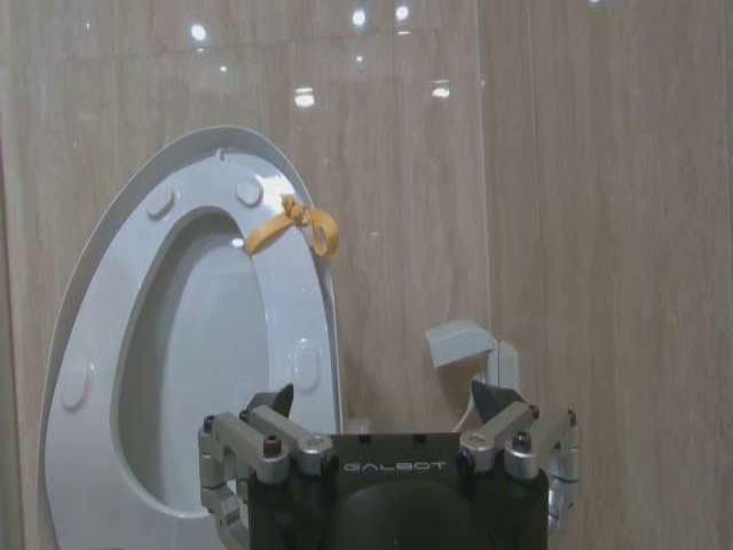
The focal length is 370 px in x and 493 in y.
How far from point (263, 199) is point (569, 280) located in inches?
19.39

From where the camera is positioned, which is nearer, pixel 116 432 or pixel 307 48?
pixel 116 432

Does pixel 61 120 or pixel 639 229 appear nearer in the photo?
pixel 639 229

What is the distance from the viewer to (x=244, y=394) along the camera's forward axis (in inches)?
20.08

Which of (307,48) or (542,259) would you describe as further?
(307,48)

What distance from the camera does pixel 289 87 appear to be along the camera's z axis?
0.817 meters

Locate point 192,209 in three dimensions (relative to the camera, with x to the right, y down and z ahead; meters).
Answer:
(-0.252, -0.080, 0.529)

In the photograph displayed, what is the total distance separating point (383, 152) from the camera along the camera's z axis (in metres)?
0.801

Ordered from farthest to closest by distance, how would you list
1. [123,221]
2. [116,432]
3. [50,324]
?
[50,324] > [123,221] > [116,432]

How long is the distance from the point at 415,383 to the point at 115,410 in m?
0.513

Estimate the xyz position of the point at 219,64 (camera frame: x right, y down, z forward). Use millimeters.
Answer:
(-335, -366, 825)

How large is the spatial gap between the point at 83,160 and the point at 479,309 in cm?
90.3

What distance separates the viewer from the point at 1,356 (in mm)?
803

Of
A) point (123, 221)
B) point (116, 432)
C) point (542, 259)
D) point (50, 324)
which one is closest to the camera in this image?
point (116, 432)

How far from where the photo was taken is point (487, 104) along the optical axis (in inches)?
30.60

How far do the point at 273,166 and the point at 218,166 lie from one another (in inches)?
3.20

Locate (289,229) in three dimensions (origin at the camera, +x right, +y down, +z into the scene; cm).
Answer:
(-10.8, -5.4, 50.1)

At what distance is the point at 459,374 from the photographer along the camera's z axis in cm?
75.9

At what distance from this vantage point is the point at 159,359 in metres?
0.513

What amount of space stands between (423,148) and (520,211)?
22.5 cm

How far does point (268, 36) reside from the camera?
0.826 metres

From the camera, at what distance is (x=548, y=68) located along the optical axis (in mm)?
655

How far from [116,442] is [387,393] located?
47.0 cm
